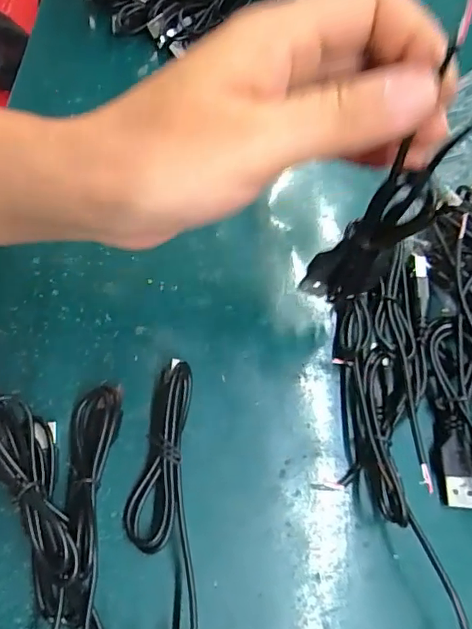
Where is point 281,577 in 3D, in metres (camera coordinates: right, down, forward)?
(0.016, 0.109, 0.238)

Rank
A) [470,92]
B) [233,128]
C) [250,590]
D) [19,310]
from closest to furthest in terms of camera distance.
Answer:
1. [233,128]
2. [250,590]
3. [19,310]
4. [470,92]

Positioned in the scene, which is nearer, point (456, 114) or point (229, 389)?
point (229, 389)

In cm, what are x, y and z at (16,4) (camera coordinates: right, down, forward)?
(-31.5, -44.7, 67.3)

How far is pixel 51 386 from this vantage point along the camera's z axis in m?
0.248

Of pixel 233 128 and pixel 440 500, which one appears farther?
pixel 440 500

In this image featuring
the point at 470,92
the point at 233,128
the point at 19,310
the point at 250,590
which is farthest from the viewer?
the point at 470,92

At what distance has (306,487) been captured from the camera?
252 mm

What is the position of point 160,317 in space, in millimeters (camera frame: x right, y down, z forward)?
(-42, 0, 273)

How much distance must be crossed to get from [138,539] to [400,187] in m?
0.176

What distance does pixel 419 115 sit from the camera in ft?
0.564

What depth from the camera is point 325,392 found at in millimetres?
274

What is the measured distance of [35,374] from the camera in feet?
0.817

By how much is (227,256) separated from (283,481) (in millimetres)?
118

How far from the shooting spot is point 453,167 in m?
0.337

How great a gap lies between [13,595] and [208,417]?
111 mm

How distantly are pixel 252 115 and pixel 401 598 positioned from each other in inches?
8.12

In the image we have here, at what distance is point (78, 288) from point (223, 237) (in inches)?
3.39

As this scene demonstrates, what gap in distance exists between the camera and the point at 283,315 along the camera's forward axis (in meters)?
0.286

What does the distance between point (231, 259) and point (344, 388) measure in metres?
0.088

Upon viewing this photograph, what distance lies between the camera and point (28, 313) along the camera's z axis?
26.1 centimetres

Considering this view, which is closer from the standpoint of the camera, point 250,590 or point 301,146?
point 301,146

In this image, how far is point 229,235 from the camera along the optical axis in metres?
0.296
